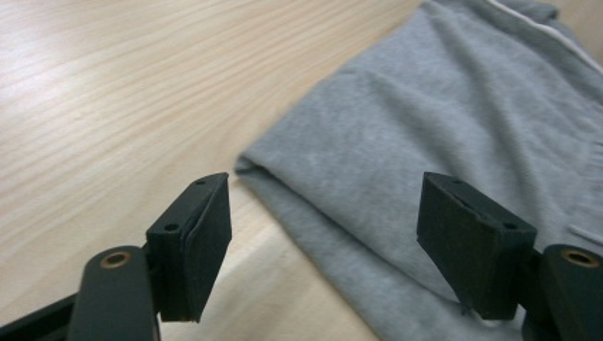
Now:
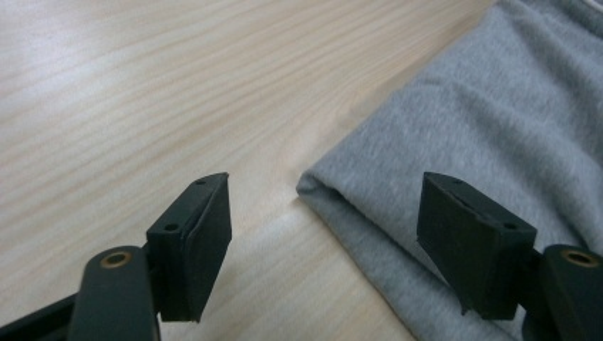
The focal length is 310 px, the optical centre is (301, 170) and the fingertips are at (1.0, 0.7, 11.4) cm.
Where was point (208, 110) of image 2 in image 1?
[159, 108]
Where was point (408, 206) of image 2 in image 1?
[323, 176]
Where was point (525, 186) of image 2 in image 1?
[428, 155]
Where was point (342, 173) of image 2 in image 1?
[269, 152]
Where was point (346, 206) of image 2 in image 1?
[275, 181]
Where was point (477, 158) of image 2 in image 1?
[386, 133]
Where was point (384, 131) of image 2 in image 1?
[305, 114]
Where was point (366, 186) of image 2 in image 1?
[288, 162]
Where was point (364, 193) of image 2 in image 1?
[287, 168]
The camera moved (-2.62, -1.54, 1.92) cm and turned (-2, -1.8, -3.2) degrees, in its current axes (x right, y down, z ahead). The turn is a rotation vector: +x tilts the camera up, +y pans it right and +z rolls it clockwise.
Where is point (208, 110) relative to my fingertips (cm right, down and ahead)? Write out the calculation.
In image 1: (159, 108)
Lens distortion: small
Corrected for the turn = (159, 108) rotated by (2, 1.8, 3.2) degrees = (173, 90)
Parallax in x = 173 - 208 = -35 px
Pixels from centre = 173 - 301 = -128 px
Depth = (focal length * move right - pixels from centre * move ahead) / parallax = (310 * (-2.62) - (-128) * 1.92) / (-35) = (-812.2 - (-245.76)) / (-35) = -566.44 / (-35) = 16.2 cm
Right of the camera = (x - centre x) * depth / focal length = (208 - 301) * 16.2 / 310 = -4.9 cm
Down from the camera = (y - centre y) * depth / focal length = (110 - 170) * 16.2 / 310 = -3.1 cm
Offset = (right, down, depth) - fingertips = (-4.9, -3.1, 16.2) - (1.0, 0.7, 11.4) = (-5.9, -3.8, 4.8) cm
Would the fingertips close on that exact spot? no
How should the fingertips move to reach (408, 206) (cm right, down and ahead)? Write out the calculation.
In image 1: (323, 176)
Lens distortion: small
Corrected for the turn = (323, 176) rotated by (2, 1.8, 3.2) degrees = (333, 167)
Parallax in x = 333 - 408 = -75 px
Pixels from centre = 333 - 301 = 32 px
Depth = (focal length * move right - pixels from centre * move ahead) / parallax = (310 * (-2.62) - 32 * 1.92) / (-75) = (-812.2 - 61.44) / (-75) = -873.64 / (-75) = 11.6 cm
Right of the camera = (x - centre x) * depth / focal length = (408 - 301) * 11.6 / 310 = 4.0 cm
Down from the camera = (y - centre y) * depth / focal length = (206 - 170) * 11.6 / 310 = 1.3 cm
Offset = (right, down, depth) - fingertips = (4.0, 1.3, 11.6) - (1.0, 0.7, 11.4) = (3.0, 0.6, 0.2) cm
Would the fingertips close on that exact spot? maybe
